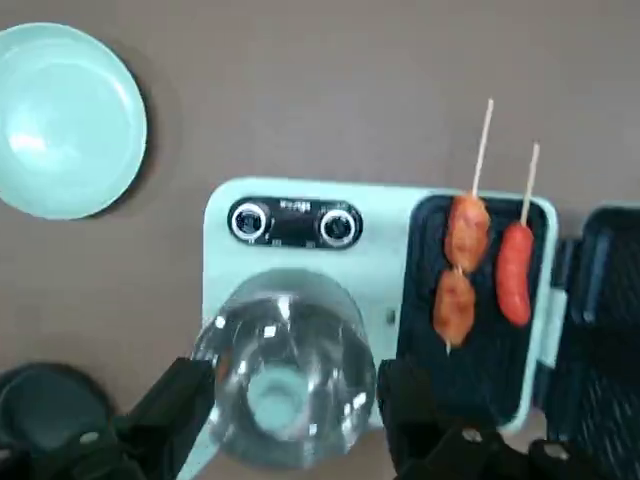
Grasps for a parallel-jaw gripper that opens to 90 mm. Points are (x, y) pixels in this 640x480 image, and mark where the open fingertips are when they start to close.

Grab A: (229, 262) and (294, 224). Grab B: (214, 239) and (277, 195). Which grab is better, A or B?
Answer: B

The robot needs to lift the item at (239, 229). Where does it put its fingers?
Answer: [[216, 240], [282, 204]]

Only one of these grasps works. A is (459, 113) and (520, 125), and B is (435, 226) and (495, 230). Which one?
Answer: B

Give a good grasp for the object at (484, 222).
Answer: [[436, 225], [494, 232]]

